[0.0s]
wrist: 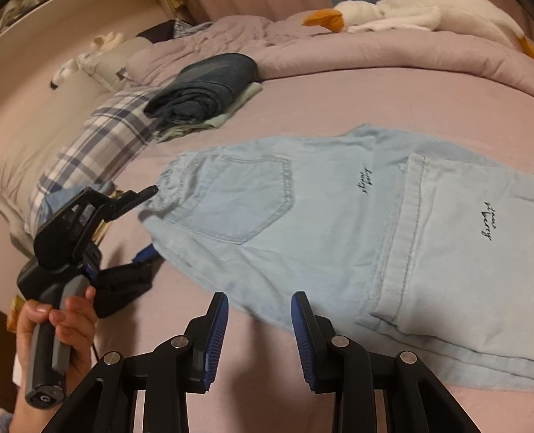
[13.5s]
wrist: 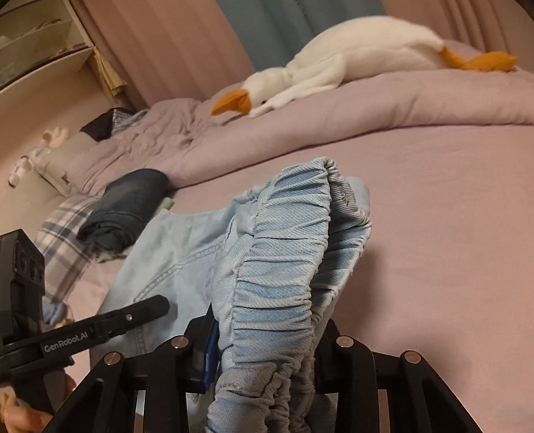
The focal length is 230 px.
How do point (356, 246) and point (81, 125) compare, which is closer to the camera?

Point (356, 246) and point (81, 125) differ in depth, and the closer of them is point (356, 246).

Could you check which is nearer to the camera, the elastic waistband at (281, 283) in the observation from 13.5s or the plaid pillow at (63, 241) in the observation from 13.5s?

Of the elastic waistband at (281, 283) in the observation from 13.5s and the plaid pillow at (63, 241) in the observation from 13.5s, the one in front from the camera's view is the elastic waistband.

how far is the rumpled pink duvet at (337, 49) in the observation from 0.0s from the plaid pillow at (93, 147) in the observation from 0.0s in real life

Measured in 3D, the distance from the plaid pillow at (93, 147) in the observation from 0.0s to the rumpled pink duvet at (337, 49) in the observation from 0.0s is 0.626m.

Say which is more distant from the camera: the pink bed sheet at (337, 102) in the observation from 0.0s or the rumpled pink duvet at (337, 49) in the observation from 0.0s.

Of the pink bed sheet at (337, 102) in the observation from 0.0s and the rumpled pink duvet at (337, 49) in the observation from 0.0s, the more distant from the viewpoint is the rumpled pink duvet.

